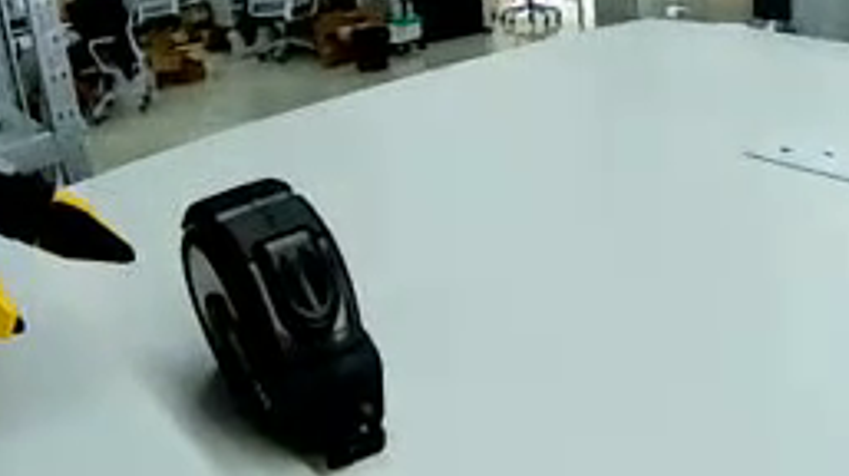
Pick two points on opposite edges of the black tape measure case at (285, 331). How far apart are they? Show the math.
True size ≈ 10.6 cm
Edges: (233, 188), (335, 464)
Size in pixels = √((335 - 233)² + (464 - 188)²) = 294 px
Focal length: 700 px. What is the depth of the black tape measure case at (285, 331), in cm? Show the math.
Distance = focal length × true size / size in pixels = 700 × 10.6 / 294 = 25.2 cm
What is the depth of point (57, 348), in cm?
33.7
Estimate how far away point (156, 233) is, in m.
0.468
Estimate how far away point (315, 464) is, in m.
0.241
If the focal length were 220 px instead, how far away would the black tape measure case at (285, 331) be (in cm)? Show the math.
Distance = focal length × true size / size in pixels = 220 × 10.6 / 294 = 7.9 cm
